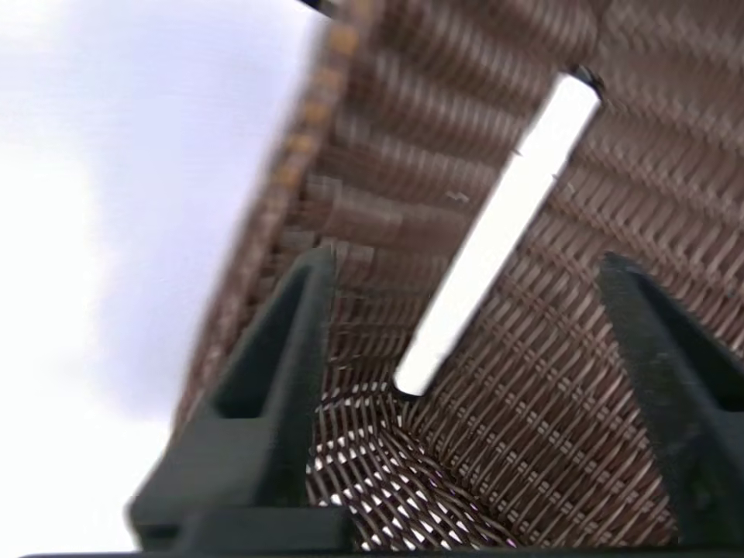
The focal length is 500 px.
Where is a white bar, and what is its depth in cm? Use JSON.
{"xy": [495, 231], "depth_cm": 20.3}
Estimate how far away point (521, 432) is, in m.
0.207
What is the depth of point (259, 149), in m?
0.143
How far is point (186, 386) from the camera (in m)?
0.173
